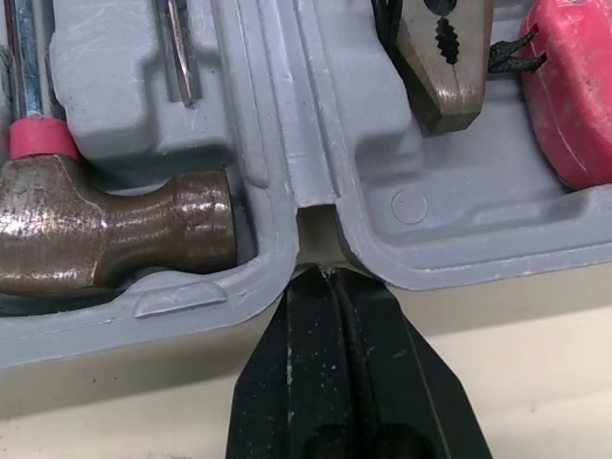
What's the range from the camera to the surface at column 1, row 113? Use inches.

3.5in

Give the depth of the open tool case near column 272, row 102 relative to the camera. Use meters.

0.088m

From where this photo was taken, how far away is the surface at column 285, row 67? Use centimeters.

9.0cm

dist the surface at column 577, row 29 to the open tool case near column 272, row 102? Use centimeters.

6.6cm

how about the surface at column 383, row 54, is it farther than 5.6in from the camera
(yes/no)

no

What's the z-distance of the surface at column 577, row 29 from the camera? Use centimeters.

9.7cm

